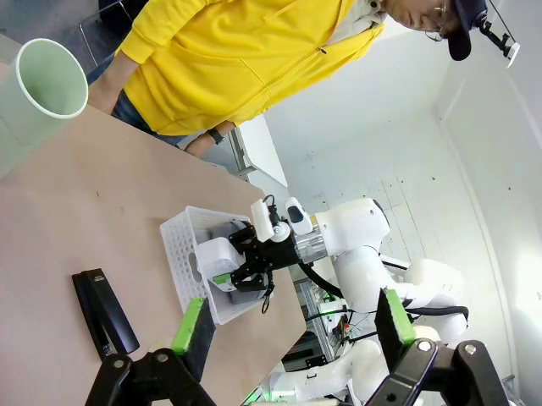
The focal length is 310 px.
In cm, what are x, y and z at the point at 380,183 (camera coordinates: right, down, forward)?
(130.0, -28.5, 349.9)

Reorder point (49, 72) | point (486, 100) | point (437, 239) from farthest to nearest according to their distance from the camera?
point (437, 239)
point (486, 100)
point (49, 72)

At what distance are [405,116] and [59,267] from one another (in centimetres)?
381.2

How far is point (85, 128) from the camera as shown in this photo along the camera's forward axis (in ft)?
1.435

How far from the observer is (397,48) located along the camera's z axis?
234.9 cm

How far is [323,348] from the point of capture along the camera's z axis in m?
1.980

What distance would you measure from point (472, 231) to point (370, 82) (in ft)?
6.632

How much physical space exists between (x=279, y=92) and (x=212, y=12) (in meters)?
0.279

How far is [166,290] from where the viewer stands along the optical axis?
49.9 cm

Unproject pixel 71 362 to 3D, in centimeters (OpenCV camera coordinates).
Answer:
(-23.6, 18.2, 27.5)

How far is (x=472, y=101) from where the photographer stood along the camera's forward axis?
2.560 meters

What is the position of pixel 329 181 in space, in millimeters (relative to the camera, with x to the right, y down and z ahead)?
(720, -326, 3732)

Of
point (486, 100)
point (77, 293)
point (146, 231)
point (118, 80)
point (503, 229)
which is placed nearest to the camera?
point (77, 293)

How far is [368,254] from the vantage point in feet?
1.763

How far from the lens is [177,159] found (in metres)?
0.702

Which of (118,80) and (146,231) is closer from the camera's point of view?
(146,231)

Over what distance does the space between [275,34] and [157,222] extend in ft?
1.459

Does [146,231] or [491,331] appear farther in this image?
[491,331]

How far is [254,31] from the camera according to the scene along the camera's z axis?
553 millimetres

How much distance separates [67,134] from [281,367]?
1.079m

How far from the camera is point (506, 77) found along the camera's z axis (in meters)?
1.929

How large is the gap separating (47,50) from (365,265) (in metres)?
0.559

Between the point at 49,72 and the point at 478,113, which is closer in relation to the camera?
the point at 49,72
